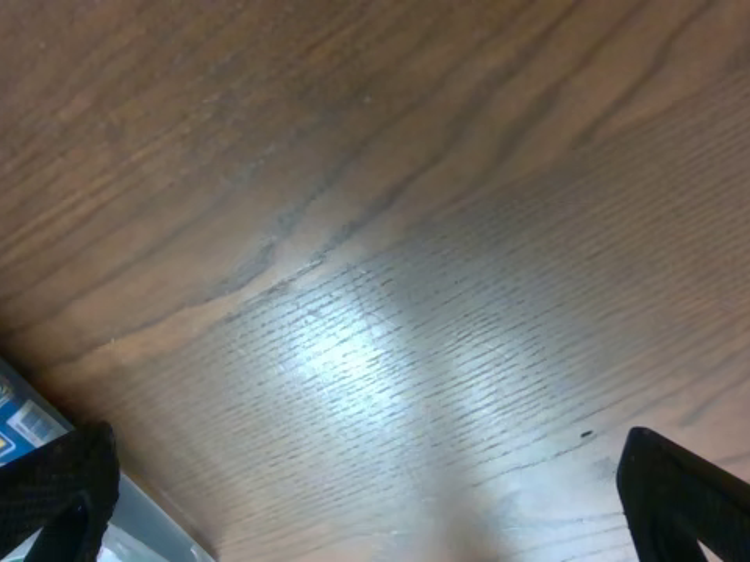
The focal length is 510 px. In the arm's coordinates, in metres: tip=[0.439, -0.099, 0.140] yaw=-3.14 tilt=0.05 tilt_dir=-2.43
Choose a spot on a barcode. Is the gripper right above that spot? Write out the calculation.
Barcode: pixel (30, 422)
Going straight down, the gripper lands at: (357, 228)
Gap right in the picture ≈ -0.170 m
Gap up in the picture ≈ -0.103 m
Picture right, in the arm's axes = (cos(yaw), sin(yaw)) = (cos(-3.14), sin(-3.14)) = (-1.000, -0.002)
Picture up, in the arm's axes = (-sin(yaw), cos(yaw)) = (0.002, -1.000)
Move = gap right * picture right + gap up * picture up = -0.170 * (-1.000, -0.002) + (-0.103) * (0.002, -1.000) = (0.170, 0.103) m
Goal = tip + move = (0.439, -0.099) + (0.170, 0.103) = (0.609, 0.004) m
Length of the move = sqrt(0.170^2 + 0.103^2) = 0.199 m
Lined up (within 0.02 m)? 0.199 >= 0.02, so no
